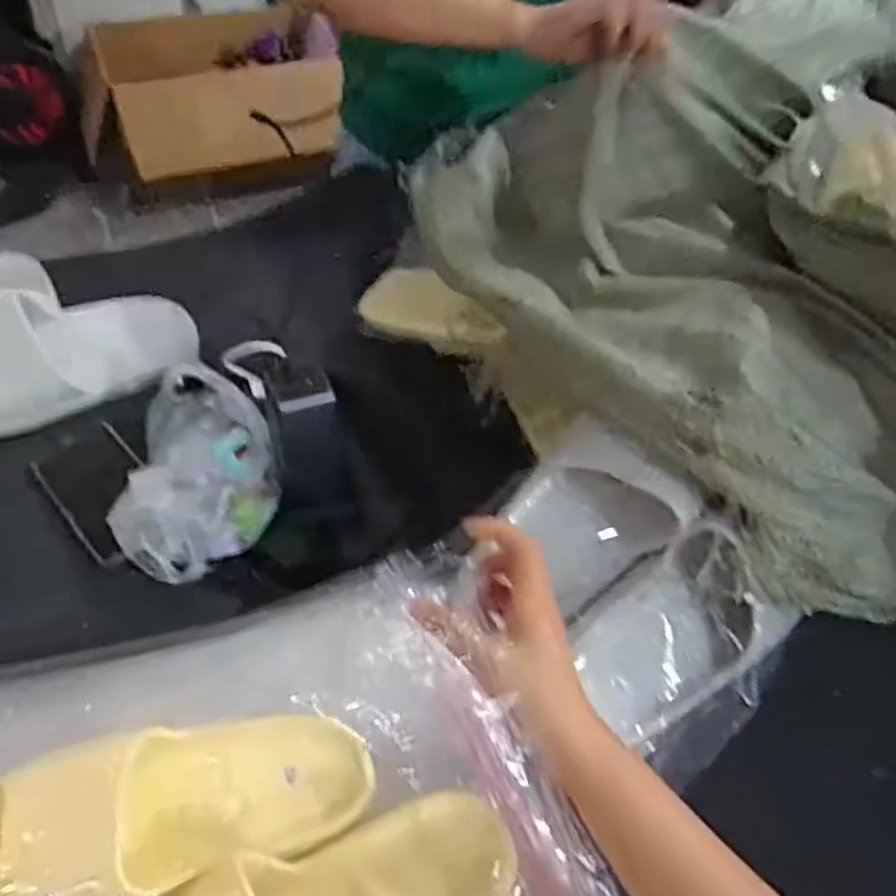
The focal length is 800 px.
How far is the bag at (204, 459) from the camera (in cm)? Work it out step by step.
Edges: (232, 380), (157, 580)
Real size ~ 17.7 cm
Size in the image = sqrt((232 - 157)**2 + (580 - 380)**2) = 214 px
Depth = focal length * real size / size in the image = 800 * 17.7 / 214 = 66.2 cm
